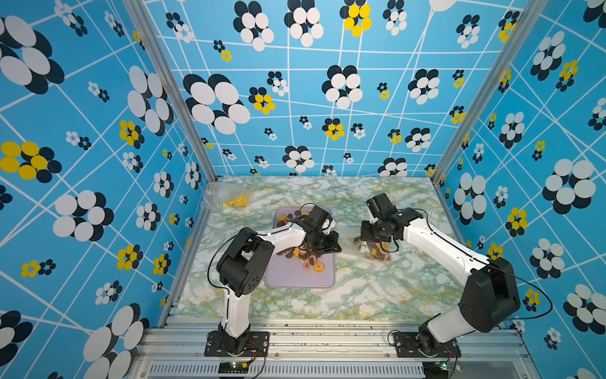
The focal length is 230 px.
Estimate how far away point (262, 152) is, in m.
1.151
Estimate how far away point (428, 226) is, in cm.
56.7
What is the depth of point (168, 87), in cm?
86.7
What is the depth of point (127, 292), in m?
0.695
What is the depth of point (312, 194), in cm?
116.9
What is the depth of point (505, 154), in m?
0.824
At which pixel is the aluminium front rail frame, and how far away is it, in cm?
(305, 349), 74.8 cm
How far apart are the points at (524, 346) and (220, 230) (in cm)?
117.8
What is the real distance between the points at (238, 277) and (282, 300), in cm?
39.6
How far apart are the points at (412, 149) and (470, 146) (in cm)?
22.9
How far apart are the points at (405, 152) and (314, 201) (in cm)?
50.7
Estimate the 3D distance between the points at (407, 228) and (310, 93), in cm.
65.7
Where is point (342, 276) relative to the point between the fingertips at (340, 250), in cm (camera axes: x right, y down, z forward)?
0.8, 9.6, -1.0
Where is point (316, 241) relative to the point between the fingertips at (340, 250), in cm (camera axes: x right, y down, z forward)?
-9.8, -5.6, -10.6
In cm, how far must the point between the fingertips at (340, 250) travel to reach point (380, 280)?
18.9
